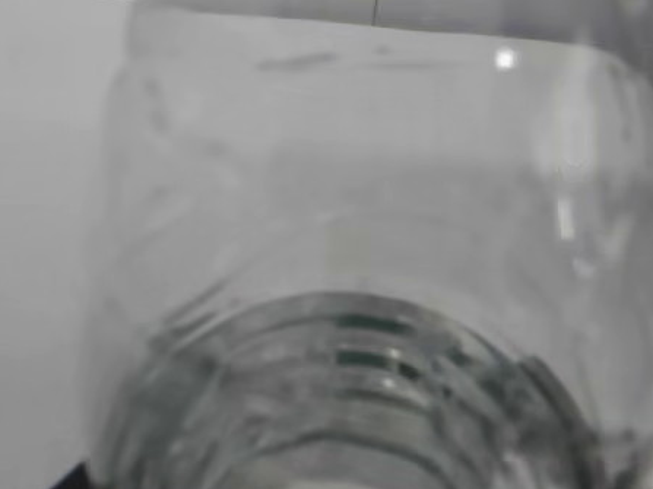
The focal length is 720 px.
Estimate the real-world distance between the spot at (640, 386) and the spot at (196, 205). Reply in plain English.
Just about 0.186 metres.
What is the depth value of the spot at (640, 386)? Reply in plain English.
Roughly 0.242 metres.
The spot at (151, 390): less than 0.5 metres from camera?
yes
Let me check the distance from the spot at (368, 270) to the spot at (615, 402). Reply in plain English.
About 0.100 metres apart.
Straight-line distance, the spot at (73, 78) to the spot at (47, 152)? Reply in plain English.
Roughly 0.099 metres.
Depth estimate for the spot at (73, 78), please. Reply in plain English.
Around 0.413 metres.
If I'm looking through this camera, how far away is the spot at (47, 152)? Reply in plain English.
0.332 metres from the camera.
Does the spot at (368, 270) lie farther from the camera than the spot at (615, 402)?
yes
